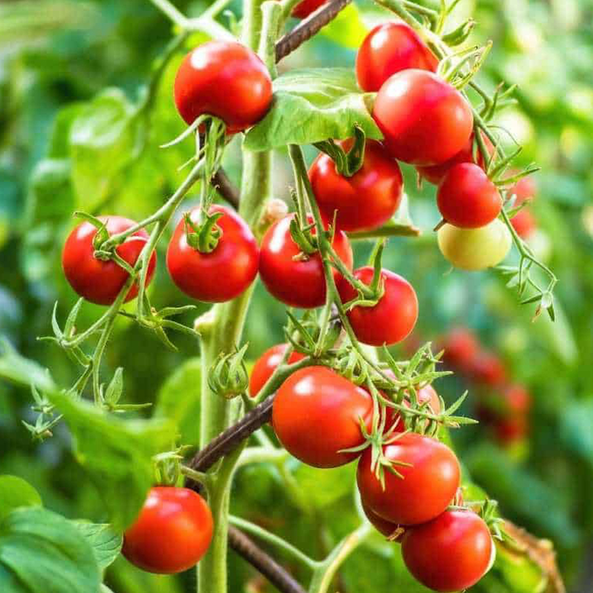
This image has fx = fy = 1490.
How much is the width of the tomato calyx seen at (344, 157) in m?
Answer: 0.020
depth of the ripe red tomato seen at (321, 416)
Measure in m.
Answer: 0.582
Does the width of the ripe red tomato seen at (321, 416) exceed 0.03 metres? (Y/N)
Answer: Y.
Hey, how wide's the red tomato seen at (414, 483) in m?
Answer: 0.041
Could you tell me the width of the green leaf seen at (115, 454) in m?
Answer: 0.038
So how far away from us is the red tomato seen at (414, 483) in this picture in m?
Answer: 0.583
